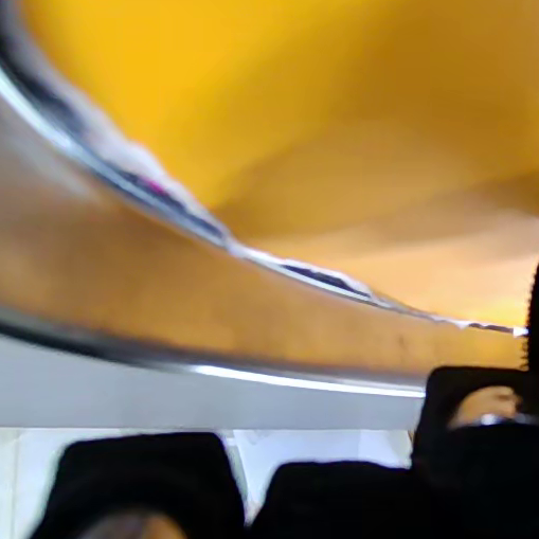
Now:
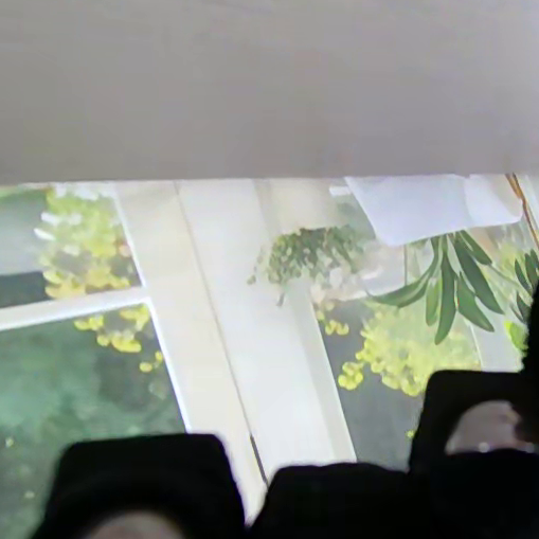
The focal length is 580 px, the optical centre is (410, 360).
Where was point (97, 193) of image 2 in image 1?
out of view
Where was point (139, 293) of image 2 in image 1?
out of view
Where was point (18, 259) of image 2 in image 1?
out of view
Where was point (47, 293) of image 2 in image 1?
out of view
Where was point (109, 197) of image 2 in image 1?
out of view
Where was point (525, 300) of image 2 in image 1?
out of view
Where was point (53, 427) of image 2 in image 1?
out of view
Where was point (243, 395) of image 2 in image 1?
out of view
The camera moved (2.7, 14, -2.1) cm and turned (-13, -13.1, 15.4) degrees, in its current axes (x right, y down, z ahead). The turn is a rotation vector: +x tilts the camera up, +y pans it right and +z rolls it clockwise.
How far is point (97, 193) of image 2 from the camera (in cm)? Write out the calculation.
Same point in image 1: out of view, so can't triangulate
Estimated depth ≈ 40.0 cm
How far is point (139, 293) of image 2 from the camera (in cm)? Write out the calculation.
Same point in image 1: out of view, so can't triangulate
Estimated depth ≈ 40.8 cm
